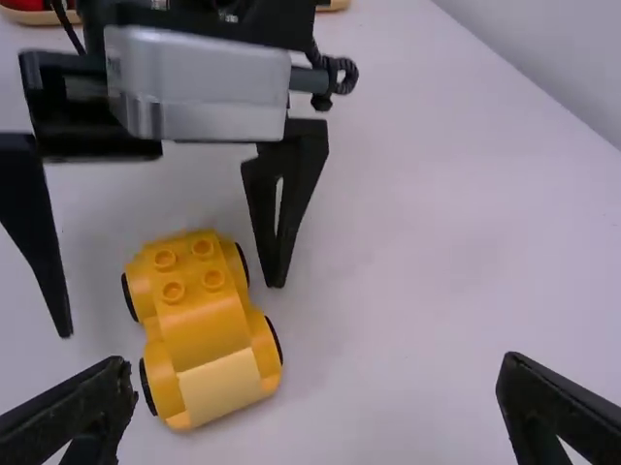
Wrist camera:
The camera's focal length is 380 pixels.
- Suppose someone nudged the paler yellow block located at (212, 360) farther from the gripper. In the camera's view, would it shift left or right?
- left
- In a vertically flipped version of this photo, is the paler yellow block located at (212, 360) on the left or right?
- left
